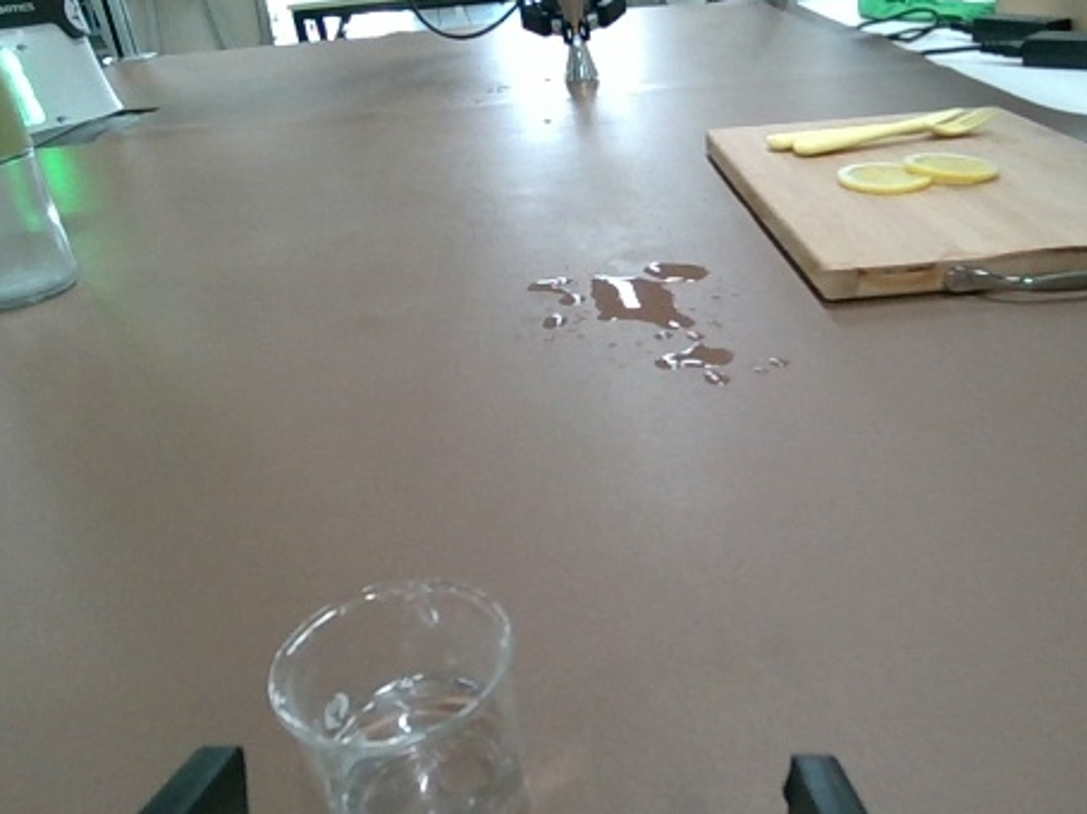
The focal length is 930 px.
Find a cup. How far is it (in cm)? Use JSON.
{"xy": [392, 688], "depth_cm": 23.0}
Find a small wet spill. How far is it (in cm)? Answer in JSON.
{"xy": [619, 299], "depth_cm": 49.4}
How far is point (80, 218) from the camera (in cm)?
72.5
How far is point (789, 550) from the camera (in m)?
0.298
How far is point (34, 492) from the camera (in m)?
0.365
